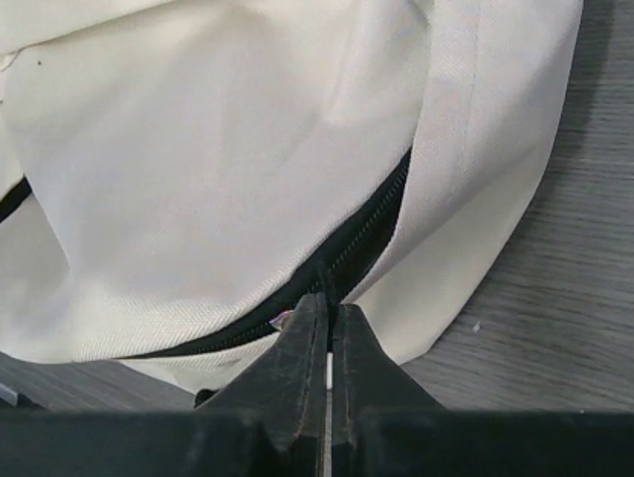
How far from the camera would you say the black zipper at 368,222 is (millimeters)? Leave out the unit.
170
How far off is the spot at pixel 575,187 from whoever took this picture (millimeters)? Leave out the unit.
220
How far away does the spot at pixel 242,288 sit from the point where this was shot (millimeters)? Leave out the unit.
170
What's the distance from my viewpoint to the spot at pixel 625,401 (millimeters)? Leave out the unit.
203
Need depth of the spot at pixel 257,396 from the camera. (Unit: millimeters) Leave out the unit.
87
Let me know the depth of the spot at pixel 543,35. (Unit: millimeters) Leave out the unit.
180
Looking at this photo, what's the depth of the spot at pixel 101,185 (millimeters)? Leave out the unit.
239
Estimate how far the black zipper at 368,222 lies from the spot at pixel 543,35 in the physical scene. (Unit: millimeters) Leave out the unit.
80
